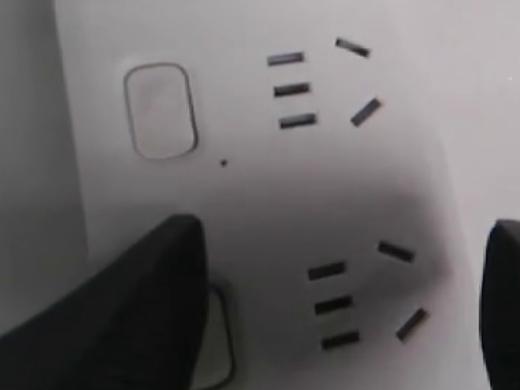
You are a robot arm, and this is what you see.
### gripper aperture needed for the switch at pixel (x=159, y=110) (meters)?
0.011 meters.

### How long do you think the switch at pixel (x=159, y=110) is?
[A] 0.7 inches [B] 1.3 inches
[A]

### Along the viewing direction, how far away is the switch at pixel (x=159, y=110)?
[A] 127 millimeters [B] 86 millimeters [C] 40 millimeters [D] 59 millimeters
[A]

